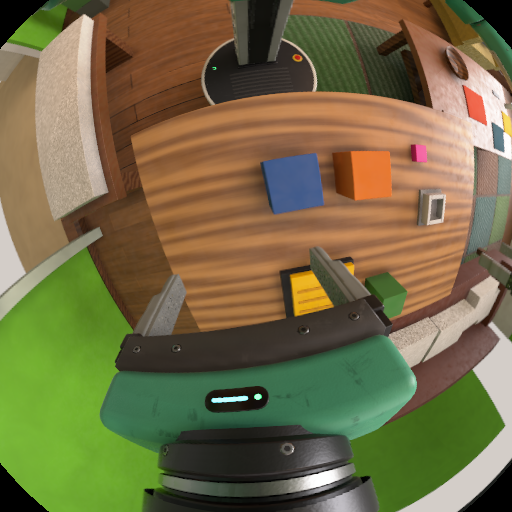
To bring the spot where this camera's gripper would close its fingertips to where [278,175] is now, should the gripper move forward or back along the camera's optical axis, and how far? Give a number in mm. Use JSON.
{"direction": "forward", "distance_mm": 162}

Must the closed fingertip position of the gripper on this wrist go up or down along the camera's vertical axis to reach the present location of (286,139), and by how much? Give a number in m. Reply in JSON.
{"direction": "up", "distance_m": 0.260}

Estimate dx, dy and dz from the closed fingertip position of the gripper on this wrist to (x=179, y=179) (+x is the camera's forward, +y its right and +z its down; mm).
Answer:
(233, -161, -183)

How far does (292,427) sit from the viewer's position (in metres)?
0.036

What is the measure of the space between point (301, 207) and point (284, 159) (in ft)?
0.306

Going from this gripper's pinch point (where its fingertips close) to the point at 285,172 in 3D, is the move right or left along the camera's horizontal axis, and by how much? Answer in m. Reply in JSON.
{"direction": "right", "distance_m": 0.061}

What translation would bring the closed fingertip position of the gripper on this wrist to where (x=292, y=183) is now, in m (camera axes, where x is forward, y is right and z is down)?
(0.169, 0.074, -0.142)

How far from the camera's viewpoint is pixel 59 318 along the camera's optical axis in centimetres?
82.0

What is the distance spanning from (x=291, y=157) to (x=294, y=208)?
0.094 metres

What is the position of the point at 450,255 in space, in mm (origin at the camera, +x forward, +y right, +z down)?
(515, 768, -2)

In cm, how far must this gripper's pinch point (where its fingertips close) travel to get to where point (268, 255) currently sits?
32.6

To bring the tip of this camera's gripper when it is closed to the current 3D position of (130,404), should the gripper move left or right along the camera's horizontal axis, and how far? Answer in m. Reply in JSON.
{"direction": "left", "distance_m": 0.033}

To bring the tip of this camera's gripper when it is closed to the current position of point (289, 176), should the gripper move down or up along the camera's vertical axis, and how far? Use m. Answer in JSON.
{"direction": "up", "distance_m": 0.153}

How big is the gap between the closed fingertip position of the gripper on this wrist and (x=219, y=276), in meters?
0.357

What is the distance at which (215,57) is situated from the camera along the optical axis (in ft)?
2.010

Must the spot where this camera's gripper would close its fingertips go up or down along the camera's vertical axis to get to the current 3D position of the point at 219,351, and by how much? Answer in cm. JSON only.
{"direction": "down", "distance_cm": 2.2}

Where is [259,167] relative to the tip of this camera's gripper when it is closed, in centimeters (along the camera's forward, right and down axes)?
(23.1, 1.7, -20.2)

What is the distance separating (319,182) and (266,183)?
0.098 meters

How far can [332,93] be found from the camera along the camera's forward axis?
0.316 m

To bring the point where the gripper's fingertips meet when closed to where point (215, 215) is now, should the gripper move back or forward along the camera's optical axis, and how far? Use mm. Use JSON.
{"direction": "forward", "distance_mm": 274}
